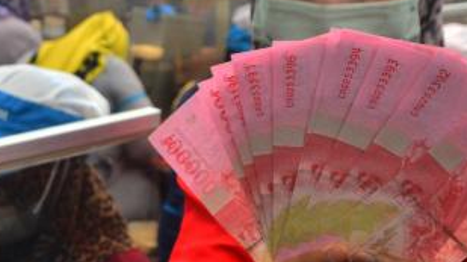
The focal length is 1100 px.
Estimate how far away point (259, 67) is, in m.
0.708
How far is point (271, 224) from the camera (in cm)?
74.5
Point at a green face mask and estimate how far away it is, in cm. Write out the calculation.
Location: (333, 17)
Endpoints: (251, 17), (419, 18)
Size in pixels = sqrt((419 - 251)^2 + (18 - 17)^2) = 168 px
Physical size: about 14.5 cm
Depth = focal length * physical size / size in pixels = 1100 * 14.5 / 168 = 94.9 cm
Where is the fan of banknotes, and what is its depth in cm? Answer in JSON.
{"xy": [366, 149], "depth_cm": 71.1}
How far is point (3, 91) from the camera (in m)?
1.369
